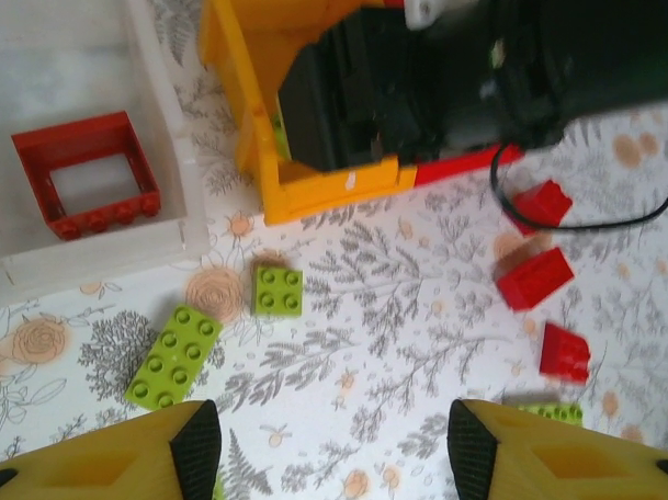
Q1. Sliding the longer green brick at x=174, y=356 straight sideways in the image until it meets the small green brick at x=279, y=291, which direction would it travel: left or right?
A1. right

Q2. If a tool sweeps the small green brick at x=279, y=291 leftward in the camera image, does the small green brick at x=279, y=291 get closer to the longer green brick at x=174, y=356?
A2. yes

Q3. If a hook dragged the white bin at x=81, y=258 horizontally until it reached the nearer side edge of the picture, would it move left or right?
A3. left

